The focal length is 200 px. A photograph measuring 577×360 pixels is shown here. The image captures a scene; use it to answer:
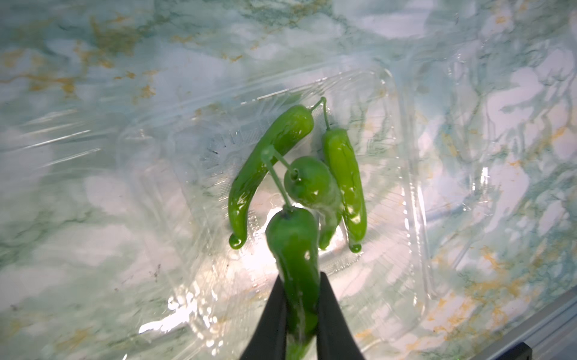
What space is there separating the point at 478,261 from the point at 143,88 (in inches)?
13.92

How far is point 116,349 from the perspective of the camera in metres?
0.14

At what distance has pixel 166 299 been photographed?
141 millimetres

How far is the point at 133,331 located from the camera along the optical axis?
13.8cm

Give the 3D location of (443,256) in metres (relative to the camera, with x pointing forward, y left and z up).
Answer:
(0.215, -0.157, -0.086)

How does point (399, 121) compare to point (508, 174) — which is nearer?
point (399, 121)

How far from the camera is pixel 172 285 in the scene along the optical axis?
0.14m

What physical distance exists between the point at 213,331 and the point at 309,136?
0.16 metres

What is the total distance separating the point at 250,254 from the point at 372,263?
4.51 inches

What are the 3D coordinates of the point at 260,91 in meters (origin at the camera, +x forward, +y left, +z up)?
(0.132, 0.023, 0.049)

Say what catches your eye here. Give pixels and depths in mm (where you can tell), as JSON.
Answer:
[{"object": "open container", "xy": [415, 187], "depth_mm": 186}, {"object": "held pepper", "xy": [291, 246]}, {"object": "loose peppers", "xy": [343, 174], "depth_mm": 146}]

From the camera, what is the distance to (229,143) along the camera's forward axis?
13.3 cm

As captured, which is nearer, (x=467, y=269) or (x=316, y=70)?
(x=316, y=70)

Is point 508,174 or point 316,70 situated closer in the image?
point 316,70

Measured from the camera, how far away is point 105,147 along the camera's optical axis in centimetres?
11.4

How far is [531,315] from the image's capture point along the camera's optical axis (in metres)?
0.30

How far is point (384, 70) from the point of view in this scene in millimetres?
154

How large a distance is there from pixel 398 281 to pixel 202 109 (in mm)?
229
